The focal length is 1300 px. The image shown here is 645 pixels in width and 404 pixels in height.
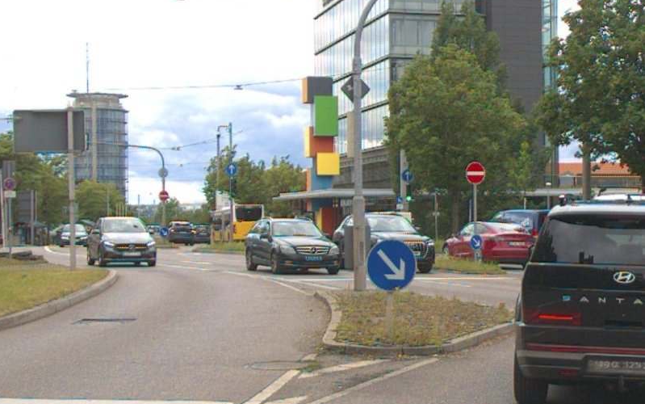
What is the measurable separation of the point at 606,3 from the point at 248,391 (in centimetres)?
3454

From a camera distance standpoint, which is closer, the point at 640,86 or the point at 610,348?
the point at 610,348

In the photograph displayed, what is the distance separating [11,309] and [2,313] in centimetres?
72

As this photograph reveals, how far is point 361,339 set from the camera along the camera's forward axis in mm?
15873

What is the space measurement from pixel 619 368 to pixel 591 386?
0.82 ft

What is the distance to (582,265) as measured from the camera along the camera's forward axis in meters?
9.72

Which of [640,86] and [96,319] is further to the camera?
[640,86]

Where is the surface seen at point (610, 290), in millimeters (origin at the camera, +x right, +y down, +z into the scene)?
(2141, 627, 9547)

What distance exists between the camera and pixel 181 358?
15562mm

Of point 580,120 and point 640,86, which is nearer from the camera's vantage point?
point 640,86

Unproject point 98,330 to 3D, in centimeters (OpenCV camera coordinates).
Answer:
(-326, 180, 1960)

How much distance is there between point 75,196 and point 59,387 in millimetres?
16623

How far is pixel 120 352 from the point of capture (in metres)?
16.0

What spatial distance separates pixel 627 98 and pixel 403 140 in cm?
1741

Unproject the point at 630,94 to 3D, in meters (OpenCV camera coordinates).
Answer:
(10.89, -3.63, 45.38)

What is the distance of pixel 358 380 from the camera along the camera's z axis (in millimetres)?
13282

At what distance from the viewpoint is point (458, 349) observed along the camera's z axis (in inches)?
603

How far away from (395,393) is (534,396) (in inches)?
83.0

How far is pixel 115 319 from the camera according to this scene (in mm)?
20701

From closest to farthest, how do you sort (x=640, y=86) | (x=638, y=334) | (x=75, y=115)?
(x=638, y=334)
(x=75, y=115)
(x=640, y=86)

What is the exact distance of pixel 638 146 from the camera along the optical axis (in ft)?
145

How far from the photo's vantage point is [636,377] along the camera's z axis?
31.6 ft

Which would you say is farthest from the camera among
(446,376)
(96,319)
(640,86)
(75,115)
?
(640,86)
